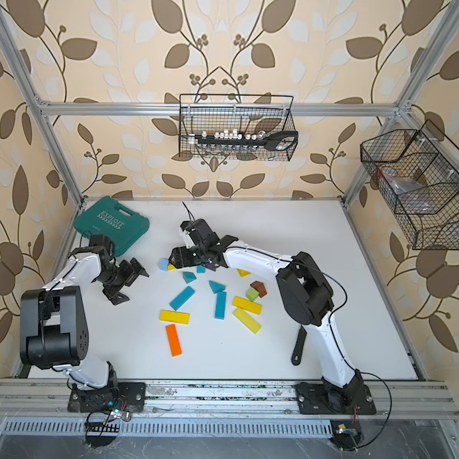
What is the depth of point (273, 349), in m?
0.834
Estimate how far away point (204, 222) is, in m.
0.794
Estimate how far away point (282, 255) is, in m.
0.624
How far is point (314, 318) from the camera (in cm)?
56.9
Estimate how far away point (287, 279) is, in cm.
55.8
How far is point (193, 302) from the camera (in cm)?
94.2
